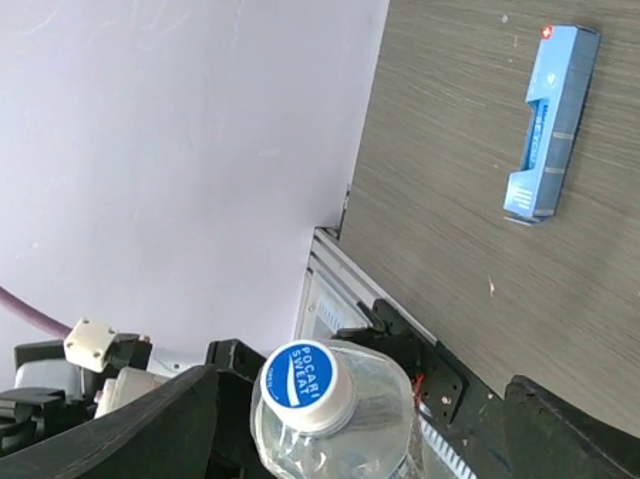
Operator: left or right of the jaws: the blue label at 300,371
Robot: I'm going with left.
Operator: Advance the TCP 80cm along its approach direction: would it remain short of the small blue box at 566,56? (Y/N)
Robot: N
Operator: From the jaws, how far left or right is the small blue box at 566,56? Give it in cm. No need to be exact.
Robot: 17cm right to line up with the small blue box at 566,56.
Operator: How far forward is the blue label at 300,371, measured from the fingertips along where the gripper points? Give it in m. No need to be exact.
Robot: Approximately 0.03m.
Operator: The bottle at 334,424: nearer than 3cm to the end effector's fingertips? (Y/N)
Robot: N
